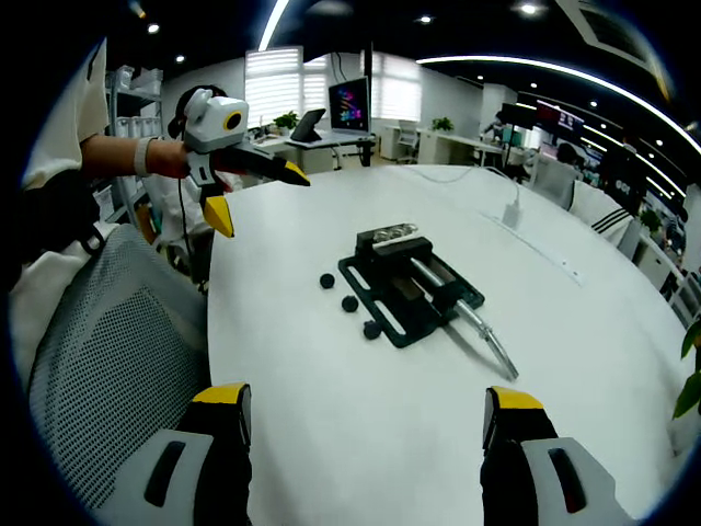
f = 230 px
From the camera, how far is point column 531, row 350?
Around 20.5 cm.
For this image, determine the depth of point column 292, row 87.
Around 295.1 cm.
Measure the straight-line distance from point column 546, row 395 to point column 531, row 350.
Around 6.0 cm.
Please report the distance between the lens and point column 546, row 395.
Around 15.9 cm.
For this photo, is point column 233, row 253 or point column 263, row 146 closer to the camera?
Point column 233, row 253.
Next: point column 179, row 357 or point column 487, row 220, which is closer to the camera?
Point column 179, row 357.
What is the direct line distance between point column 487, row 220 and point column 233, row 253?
Around 52.0 cm.
